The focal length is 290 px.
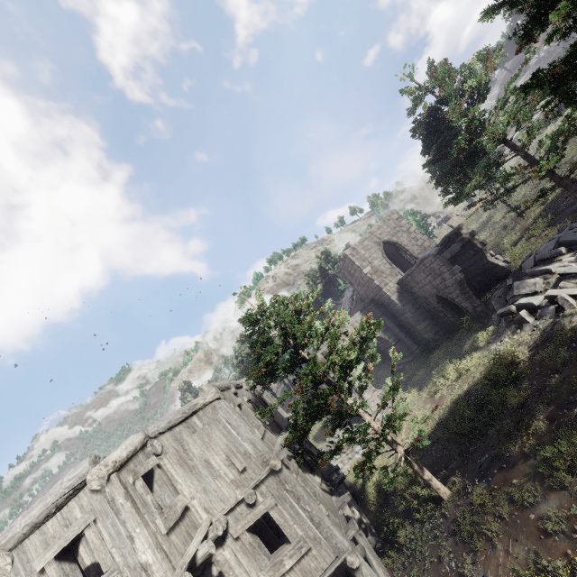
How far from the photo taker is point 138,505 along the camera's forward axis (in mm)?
6328

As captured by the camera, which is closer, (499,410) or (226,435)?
(226,435)

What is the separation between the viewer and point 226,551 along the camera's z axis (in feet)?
24.2

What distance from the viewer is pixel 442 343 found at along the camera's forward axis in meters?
20.9

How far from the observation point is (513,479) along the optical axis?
25.7 feet

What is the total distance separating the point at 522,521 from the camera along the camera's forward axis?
6887mm

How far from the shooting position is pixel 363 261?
2298cm

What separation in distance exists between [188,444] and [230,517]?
7.18ft

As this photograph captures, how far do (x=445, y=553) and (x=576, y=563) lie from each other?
4.04 metres

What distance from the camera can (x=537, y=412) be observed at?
8.45m

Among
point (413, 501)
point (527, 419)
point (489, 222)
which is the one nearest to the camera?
point (527, 419)

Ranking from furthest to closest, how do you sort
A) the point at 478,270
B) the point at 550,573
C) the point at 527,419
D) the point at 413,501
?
the point at 478,270 > the point at 413,501 > the point at 527,419 > the point at 550,573

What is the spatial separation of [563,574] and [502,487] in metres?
2.59

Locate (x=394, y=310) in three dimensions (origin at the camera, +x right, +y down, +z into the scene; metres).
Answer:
(8.50, 1.77, 23.16)

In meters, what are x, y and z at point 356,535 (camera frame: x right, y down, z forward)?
(2.29, 8.32, 9.70)

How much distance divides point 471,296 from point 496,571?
13129 mm

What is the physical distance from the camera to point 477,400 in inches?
479

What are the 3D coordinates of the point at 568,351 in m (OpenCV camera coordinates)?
(8.97, 2.01, 9.24)

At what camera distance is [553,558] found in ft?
19.4

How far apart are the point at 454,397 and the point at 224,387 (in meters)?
11.1

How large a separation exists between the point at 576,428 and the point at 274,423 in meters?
9.69

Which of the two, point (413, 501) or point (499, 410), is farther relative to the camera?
point (413, 501)

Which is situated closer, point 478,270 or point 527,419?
point 527,419
